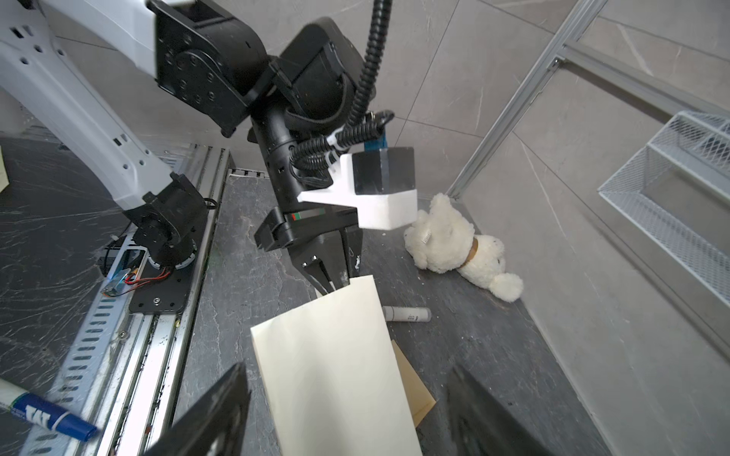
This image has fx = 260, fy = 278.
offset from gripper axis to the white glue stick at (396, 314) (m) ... right 0.093 / down 0.263
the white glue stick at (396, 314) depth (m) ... 0.479
